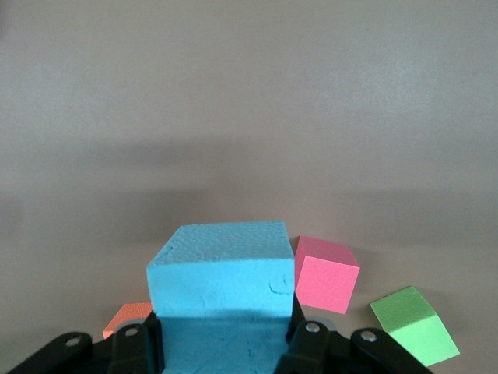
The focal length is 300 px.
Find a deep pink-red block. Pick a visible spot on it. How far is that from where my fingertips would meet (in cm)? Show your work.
Where the fingertips would meet: pixel (231, 298), depth ≈ 16.4 cm
Deep pink-red block: pixel (325, 272), depth ≈ 32.3 cm
Forward = object depth - fingertip depth = 32.3 - 16.4 = 15.9 cm
Right of the fingertips ≈ 9.1 cm
Down from the fingertips ≈ 3.1 cm
Straight-line distance = √(forward² + right² + down²) = √(15.9² + 9.1² + 3.1²) = 18.6 cm
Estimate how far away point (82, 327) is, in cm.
43.2
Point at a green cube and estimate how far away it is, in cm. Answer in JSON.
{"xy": [412, 323], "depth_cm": 32.6}
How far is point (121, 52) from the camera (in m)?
0.343
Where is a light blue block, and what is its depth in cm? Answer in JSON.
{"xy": [222, 269], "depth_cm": 11.2}
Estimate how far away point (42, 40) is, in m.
0.347
